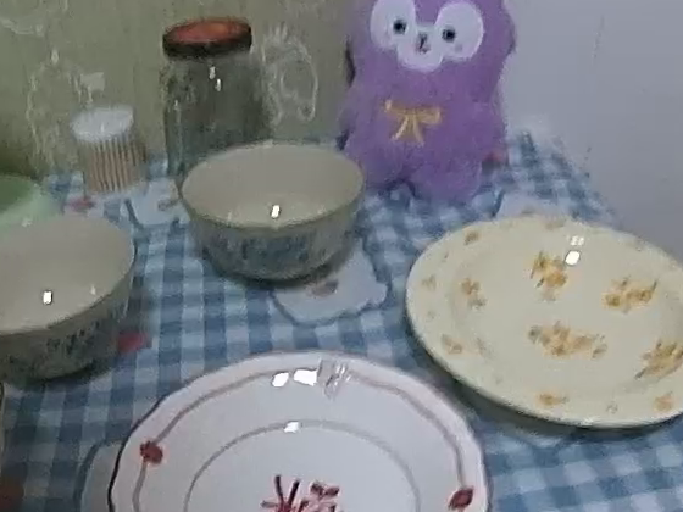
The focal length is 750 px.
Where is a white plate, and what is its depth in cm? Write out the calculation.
Pixel: (301, 496)
Opposite edges: (110, 497), (487, 497)
Span in the image = 487 − 110 = 377 px
True span ≈ 17.3 cm
Depth = focal length × true span ÷ span in the image = 750 × 17.3 ÷ 377 = 34.4 cm
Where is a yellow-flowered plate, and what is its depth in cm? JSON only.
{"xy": [579, 326], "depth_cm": 45.2}
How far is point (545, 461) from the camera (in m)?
0.38
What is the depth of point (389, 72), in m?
0.55
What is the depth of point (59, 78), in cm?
62.9
